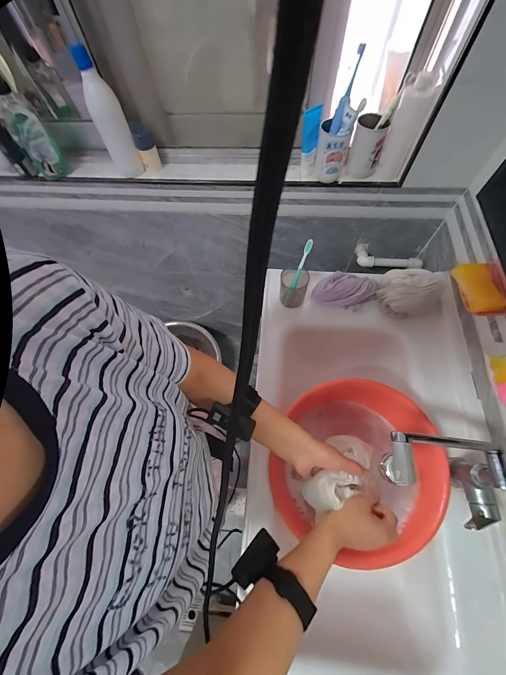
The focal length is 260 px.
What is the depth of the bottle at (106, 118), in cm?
67.2
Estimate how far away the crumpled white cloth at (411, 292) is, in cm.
70.3
